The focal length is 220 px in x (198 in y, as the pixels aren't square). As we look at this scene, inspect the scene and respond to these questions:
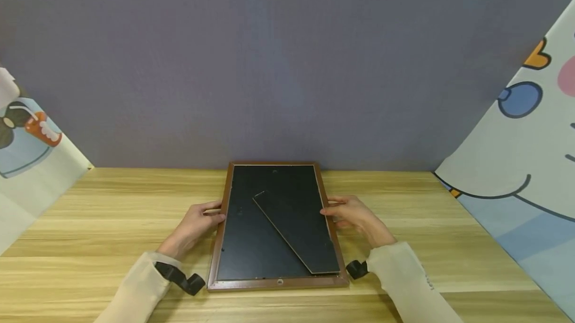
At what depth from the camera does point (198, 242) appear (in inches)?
17.28

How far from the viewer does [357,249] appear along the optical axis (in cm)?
46.1

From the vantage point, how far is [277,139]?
0.533m

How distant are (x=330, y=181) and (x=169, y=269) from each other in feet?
1.399

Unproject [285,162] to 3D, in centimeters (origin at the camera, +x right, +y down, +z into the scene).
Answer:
(-0.6, 0.4, 59.0)

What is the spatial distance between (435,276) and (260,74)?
1.753ft

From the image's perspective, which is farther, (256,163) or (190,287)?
(256,163)

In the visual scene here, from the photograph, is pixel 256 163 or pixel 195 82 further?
pixel 256 163

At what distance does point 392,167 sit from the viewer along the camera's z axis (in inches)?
25.98

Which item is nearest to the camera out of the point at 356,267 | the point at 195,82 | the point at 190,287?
the point at 190,287

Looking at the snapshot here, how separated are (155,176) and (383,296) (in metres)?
0.606

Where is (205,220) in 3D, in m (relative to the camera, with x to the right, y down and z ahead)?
(-0.149, 0.120, 0.393)

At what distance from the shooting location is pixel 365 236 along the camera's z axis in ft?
1.304

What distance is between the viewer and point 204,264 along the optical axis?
0.406 meters

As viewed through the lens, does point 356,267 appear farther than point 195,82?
No

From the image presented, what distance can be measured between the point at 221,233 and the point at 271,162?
243 millimetres

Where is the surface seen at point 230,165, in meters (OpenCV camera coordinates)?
(-0.150, 0.013, 0.574)

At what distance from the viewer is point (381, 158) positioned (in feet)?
2.035

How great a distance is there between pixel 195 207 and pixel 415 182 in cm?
59.1

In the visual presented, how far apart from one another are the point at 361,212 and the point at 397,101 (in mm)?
275

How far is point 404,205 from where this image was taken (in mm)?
574

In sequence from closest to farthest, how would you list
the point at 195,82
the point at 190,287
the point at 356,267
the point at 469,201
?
the point at 190,287 → the point at 356,267 → the point at 195,82 → the point at 469,201

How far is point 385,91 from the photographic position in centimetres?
46.0
